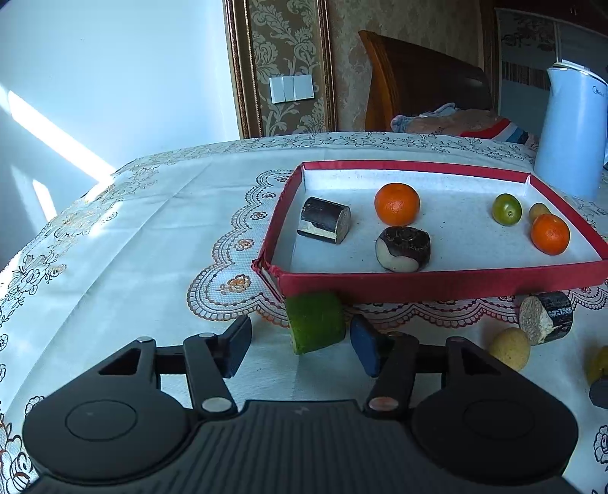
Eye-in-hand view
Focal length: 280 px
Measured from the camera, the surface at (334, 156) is 0.433m away.
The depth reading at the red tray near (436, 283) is 0.160m.
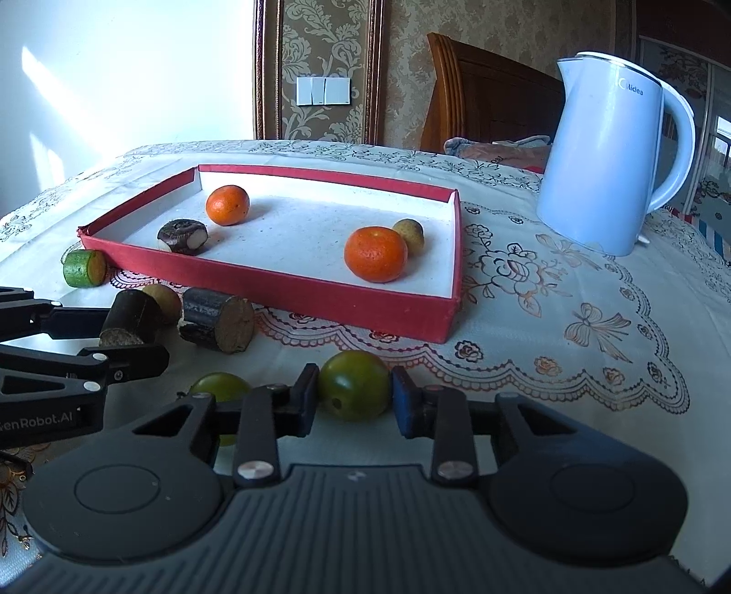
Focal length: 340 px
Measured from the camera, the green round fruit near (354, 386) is 0.125m away.
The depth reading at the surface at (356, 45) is 0.860m.
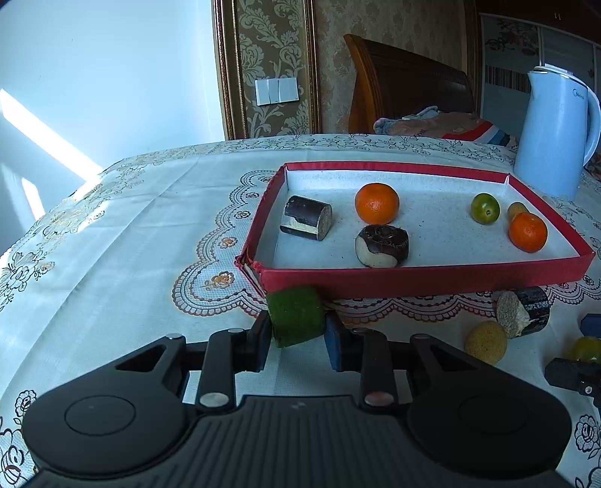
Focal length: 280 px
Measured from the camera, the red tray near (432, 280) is 0.168m away.
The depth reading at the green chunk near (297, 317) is 0.140m.
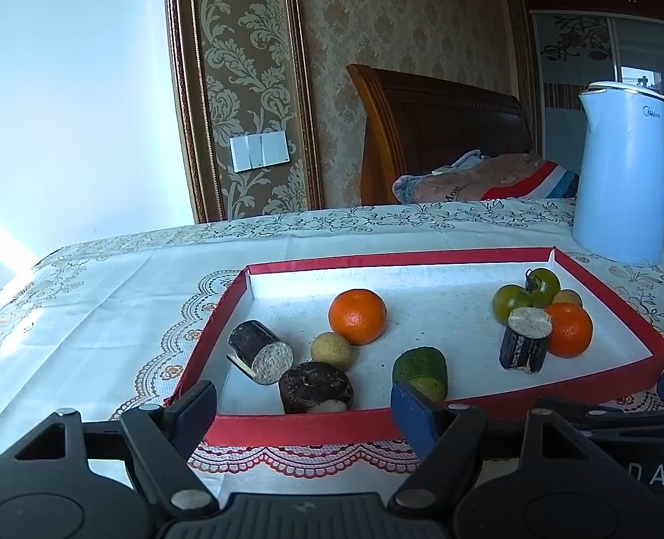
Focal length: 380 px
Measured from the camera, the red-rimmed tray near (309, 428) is 0.179m away.
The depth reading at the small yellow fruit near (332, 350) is 0.241m.
